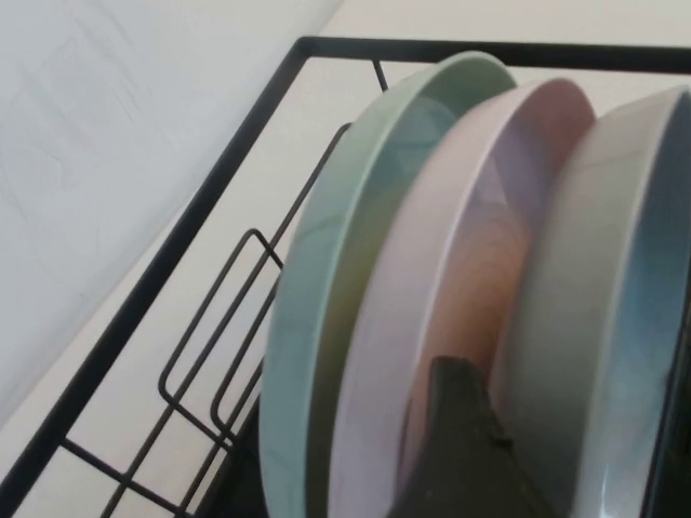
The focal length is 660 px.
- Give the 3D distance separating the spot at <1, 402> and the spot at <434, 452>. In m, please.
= 0.473
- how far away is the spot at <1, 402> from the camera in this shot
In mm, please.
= 471
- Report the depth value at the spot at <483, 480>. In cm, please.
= 7.3
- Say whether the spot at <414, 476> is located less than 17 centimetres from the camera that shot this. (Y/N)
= Y
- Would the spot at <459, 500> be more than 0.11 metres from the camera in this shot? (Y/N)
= N
